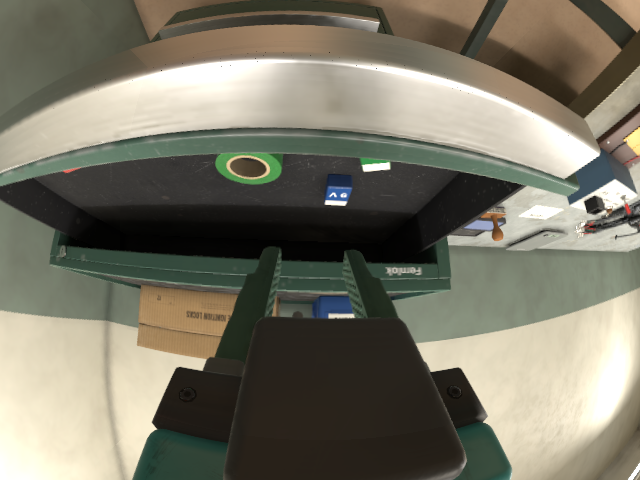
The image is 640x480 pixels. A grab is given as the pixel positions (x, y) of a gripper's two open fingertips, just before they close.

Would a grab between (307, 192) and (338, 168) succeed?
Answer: No

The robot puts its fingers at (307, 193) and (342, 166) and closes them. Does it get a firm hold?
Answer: No

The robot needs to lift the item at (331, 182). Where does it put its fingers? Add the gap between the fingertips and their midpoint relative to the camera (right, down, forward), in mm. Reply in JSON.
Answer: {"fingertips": [[316, 185], [357, 187]], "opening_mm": 48, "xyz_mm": [20, -61, 285]}

